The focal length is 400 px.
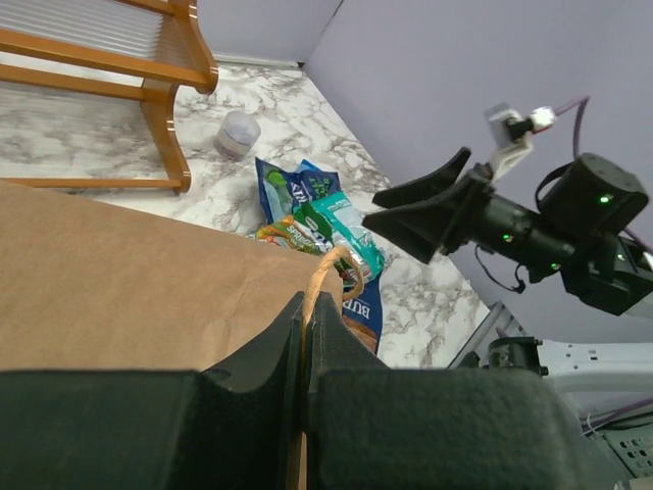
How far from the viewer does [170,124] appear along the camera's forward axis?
1.768ft

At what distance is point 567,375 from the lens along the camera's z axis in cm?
52.5

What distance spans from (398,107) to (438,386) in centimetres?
92.8

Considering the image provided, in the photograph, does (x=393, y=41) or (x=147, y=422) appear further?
(x=393, y=41)

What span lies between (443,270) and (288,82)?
1.751 feet

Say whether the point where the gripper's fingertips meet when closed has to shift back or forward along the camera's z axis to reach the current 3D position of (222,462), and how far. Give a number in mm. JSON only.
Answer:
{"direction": "back", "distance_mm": 109}

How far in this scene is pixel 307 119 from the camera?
0.85 meters

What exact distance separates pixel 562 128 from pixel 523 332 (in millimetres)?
428

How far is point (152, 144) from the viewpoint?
565 mm

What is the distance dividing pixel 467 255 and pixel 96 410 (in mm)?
900

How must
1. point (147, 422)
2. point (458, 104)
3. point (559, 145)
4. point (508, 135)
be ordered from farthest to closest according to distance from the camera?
point (458, 104), point (559, 145), point (508, 135), point (147, 422)

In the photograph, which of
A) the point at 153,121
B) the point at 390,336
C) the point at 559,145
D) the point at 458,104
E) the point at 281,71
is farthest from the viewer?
the point at 281,71

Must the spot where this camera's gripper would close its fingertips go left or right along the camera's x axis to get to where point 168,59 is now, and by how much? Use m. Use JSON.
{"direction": "left", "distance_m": 0.194}

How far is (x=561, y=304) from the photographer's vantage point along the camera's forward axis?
0.81 meters

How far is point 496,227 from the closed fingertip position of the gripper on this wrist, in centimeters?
29.6

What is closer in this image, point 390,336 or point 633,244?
point 633,244

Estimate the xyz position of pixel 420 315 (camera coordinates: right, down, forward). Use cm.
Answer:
(16.0, 11.5, 70.6)

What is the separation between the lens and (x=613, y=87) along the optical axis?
65.1cm

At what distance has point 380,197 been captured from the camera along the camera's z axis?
487mm

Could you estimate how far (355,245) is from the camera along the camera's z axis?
0.62m

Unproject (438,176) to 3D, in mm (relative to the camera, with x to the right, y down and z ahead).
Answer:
(123, -85, 456)

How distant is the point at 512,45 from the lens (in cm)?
72.3

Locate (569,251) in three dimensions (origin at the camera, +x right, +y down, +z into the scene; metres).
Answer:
(0.226, 0.001, 0.373)

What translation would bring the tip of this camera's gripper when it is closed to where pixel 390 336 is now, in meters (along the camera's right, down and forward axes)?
(0.102, 0.118, 0.485)

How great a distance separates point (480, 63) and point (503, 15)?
8.5 centimetres

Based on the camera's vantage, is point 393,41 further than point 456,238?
Yes

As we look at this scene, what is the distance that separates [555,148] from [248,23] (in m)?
0.64
